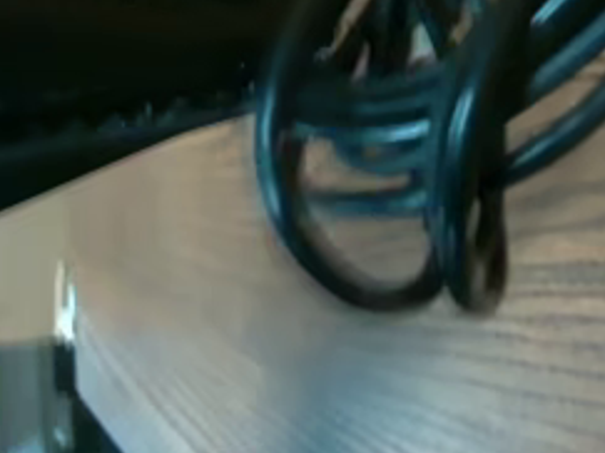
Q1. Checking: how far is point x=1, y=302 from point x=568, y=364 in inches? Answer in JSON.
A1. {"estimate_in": 29.2}

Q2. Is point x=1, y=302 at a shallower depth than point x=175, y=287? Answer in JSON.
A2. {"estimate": false}

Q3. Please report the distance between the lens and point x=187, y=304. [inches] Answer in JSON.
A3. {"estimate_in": 19.7}

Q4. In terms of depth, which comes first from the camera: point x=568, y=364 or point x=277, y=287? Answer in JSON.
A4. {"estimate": "point x=568, y=364"}

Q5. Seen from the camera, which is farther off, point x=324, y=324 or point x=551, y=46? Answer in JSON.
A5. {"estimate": "point x=324, y=324"}

